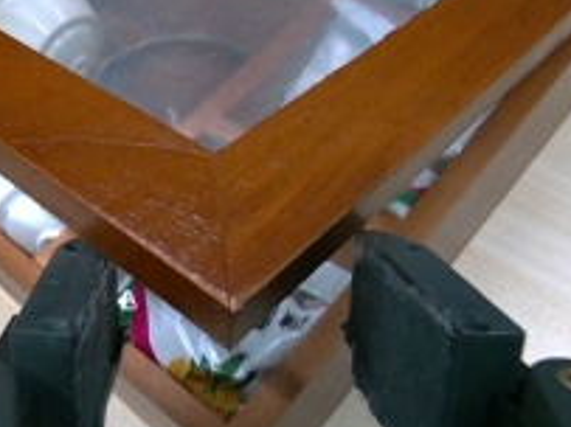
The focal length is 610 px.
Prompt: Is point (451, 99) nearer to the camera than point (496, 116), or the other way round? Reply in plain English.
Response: Point (451, 99) is closer.

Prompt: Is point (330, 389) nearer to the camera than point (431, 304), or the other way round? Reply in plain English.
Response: Point (431, 304) is closer.

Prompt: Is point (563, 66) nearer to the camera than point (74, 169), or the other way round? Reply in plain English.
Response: Point (74, 169) is closer.

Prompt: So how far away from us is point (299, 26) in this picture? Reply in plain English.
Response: Its depth is about 0.188 m.

